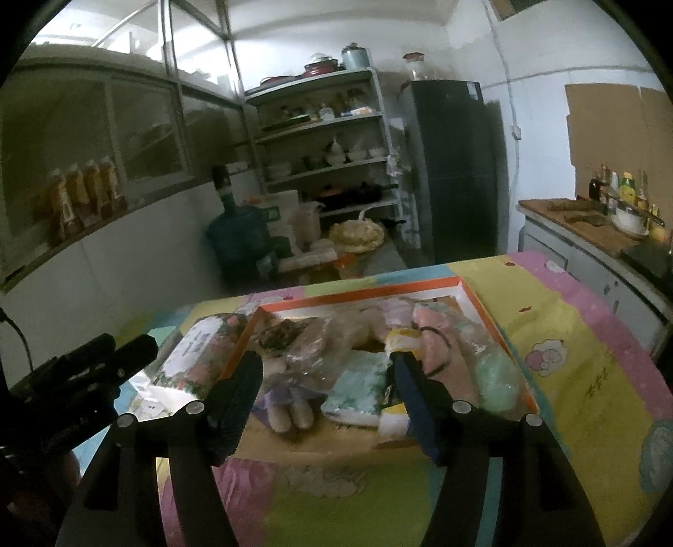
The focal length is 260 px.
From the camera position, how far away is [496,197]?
5.460ft

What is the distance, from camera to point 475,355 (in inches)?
7.54

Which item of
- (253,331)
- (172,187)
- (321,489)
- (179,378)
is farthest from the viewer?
(172,187)

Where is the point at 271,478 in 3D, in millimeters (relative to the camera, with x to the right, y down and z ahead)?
(-52, 166, 177)

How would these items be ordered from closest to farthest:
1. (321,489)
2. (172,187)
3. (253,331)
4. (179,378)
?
(321,489) < (179,378) < (253,331) < (172,187)

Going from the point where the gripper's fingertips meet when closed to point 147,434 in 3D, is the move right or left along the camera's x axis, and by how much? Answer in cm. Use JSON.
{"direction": "left", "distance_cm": 6.3}

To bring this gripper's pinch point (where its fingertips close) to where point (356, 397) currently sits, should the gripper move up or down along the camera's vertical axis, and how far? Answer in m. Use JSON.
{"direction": "down", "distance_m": 0.056}

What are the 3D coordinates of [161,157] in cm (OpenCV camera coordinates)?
(-72.9, -56.0, 83.5)

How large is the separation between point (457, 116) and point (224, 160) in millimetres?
1605

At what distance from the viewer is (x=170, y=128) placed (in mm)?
882

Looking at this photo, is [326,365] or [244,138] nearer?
[326,365]

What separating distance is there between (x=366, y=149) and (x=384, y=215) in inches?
21.75

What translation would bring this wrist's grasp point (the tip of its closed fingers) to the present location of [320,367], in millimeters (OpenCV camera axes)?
(-11, 36, 103)

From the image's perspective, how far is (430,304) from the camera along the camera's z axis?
279 millimetres

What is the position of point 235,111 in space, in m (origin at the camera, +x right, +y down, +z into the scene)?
(-0.803, -1.478, 1.703)

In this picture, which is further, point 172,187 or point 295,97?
point 295,97

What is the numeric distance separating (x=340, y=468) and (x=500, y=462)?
13.3cm

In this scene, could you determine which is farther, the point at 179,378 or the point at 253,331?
the point at 253,331

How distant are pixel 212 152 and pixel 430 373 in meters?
1.64

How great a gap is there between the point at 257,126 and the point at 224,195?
130.6cm

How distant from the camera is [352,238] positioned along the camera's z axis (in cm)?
125.1

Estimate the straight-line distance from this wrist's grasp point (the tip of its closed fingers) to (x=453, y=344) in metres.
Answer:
0.12

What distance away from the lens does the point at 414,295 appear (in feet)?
1.14

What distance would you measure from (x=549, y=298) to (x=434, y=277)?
19.8cm

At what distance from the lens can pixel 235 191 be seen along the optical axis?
138.0 cm

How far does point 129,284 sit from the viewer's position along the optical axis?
0.56 metres

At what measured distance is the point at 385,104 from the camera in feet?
5.73
